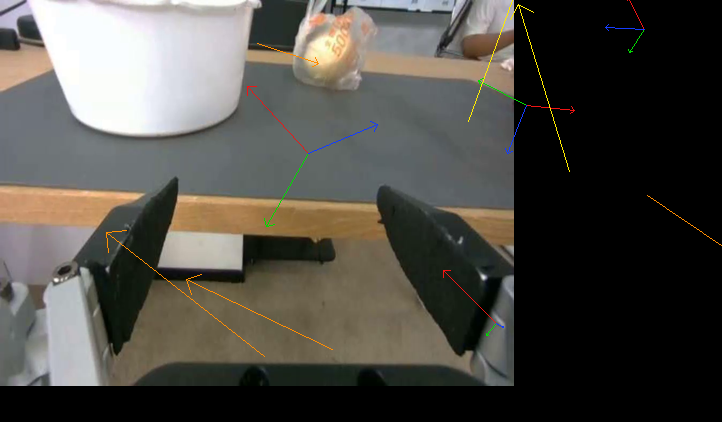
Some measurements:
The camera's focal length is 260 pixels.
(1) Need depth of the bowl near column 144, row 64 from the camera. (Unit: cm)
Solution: 22.7 cm
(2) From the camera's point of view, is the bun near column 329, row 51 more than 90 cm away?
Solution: no
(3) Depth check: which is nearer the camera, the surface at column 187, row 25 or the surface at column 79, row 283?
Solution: the surface at column 79, row 283
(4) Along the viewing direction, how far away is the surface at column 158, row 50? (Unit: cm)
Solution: 22.3 cm
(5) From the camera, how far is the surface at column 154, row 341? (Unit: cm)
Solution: 96.2 cm
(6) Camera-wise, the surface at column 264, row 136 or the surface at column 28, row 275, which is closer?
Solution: the surface at column 264, row 136
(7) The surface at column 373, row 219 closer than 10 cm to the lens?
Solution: no
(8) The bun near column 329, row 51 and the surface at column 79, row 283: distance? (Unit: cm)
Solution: 41.5 cm
